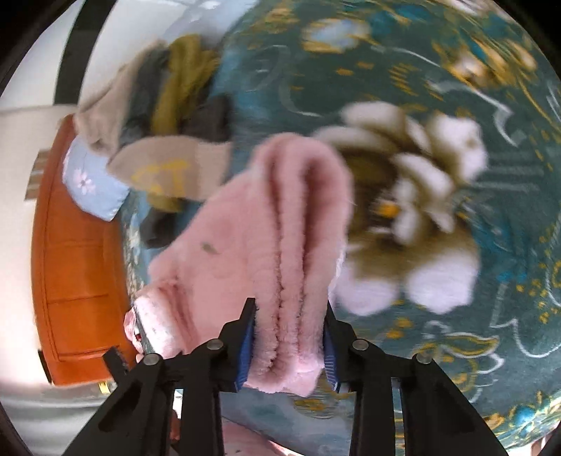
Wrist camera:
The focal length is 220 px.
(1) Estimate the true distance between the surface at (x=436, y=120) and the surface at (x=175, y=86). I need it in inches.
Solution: 14.5
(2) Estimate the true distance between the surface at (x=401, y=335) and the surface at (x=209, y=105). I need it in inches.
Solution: 13.3
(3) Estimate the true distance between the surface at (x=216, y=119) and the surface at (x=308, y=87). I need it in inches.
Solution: 4.9
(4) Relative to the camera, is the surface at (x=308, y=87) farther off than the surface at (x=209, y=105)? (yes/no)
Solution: No
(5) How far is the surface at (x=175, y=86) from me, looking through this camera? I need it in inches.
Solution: 10.1
